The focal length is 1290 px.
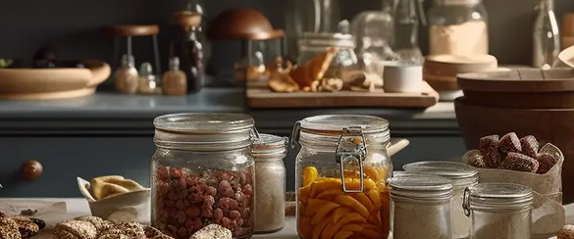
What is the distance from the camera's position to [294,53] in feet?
12.4

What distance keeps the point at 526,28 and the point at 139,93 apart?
1.20 meters

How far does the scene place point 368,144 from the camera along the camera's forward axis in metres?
1.96

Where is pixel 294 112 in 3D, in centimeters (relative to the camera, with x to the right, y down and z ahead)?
(2, -2, 335)

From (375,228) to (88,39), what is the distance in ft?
6.90

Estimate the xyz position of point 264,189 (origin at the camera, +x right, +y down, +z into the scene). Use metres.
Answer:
(-0.04, 0.11, 2.05)

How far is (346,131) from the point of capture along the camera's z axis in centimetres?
192

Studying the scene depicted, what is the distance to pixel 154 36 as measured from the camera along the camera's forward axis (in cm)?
385

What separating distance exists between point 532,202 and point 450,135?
1.41 metres

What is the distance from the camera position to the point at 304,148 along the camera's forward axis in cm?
198

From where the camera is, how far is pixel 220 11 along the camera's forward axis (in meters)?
3.88

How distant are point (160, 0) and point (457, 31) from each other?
89 centimetres

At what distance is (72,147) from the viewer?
10.9 feet

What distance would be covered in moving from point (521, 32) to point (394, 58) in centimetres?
49

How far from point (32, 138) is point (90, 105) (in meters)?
0.18

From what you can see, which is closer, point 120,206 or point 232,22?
point 120,206

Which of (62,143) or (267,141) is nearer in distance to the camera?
(267,141)

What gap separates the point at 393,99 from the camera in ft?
10.9

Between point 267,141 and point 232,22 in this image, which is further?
point 232,22

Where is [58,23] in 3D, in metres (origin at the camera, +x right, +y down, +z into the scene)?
(-0.69, -0.29, 3.87)

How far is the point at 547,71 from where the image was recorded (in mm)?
2363
